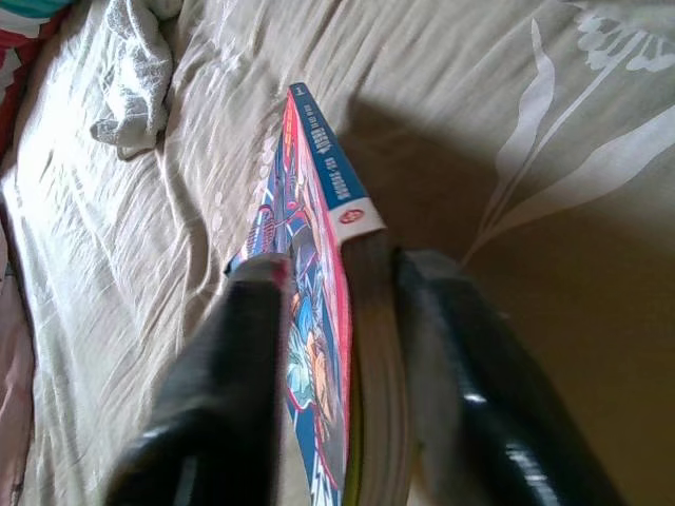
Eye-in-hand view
Input: Relative to the camera, is the spot at (248,99) farther off than the spot at (589,134)?
Output: Yep
Input: distance from camera to the spot at (515,171)?
Output: About 17.0 cm
Input: Of the spot at (482,163) and the spot at (140,49), which sits deeper in the scene?
Output: The spot at (140,49)
Input: Which is further off, the spot at (315,157) or the spot at (402,190)?
Output: The spot at (402,190)
